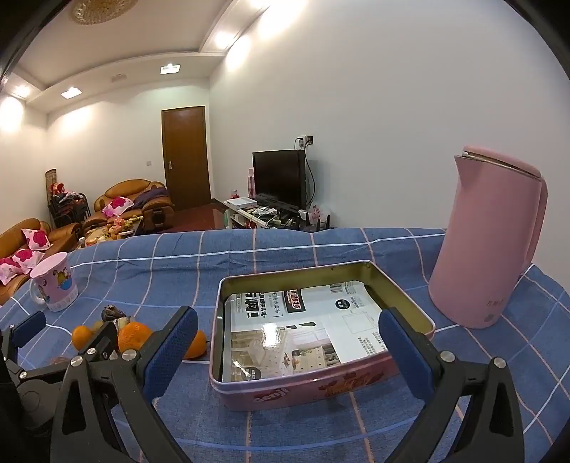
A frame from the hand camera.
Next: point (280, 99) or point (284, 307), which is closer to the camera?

Closer: point (284, 307)

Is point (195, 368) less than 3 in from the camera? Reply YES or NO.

NO

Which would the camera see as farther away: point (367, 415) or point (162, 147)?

It would be point (162, 147).

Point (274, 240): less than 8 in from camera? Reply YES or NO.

NO

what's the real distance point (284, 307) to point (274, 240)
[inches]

I'd say 4.3 in.

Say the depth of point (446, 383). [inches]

The camera is 1.8 in from point (446, 383).

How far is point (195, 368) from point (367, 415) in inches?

They're about 6.7 in apart.

